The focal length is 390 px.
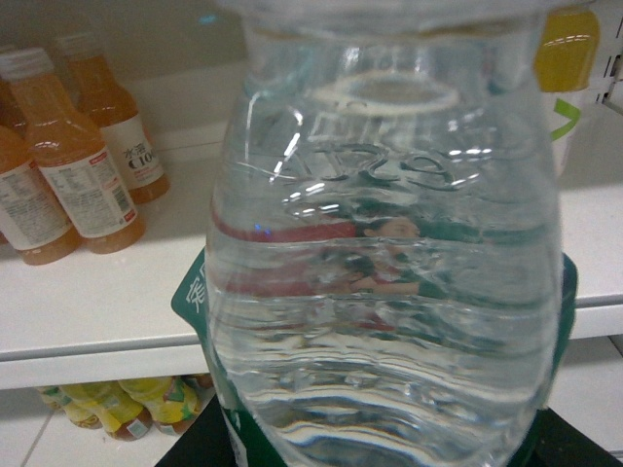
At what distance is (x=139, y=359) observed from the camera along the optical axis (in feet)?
1.035

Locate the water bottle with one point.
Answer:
(389, 273)

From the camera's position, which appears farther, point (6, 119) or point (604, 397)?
point (604, 397)

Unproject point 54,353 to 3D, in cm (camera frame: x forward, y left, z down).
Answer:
(32.4, 22.1, 9.4)

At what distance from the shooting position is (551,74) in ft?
1.132

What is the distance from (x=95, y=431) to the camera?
1.938ft

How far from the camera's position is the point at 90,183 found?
1.229 ft

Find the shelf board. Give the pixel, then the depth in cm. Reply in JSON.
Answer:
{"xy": [89, 322], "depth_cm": 34.0}

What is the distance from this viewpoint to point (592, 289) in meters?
0.298

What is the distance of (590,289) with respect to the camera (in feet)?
0.979

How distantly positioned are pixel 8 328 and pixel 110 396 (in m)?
0.201

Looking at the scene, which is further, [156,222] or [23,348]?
[156,222]

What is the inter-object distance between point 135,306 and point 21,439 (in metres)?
0.464

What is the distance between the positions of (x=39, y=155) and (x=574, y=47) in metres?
0.491

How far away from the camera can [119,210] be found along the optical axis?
0.404 meters

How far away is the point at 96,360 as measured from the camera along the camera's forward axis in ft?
1.044

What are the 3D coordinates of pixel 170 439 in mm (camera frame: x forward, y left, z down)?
(563, 215, 289)

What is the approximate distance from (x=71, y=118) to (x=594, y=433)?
0.717 m
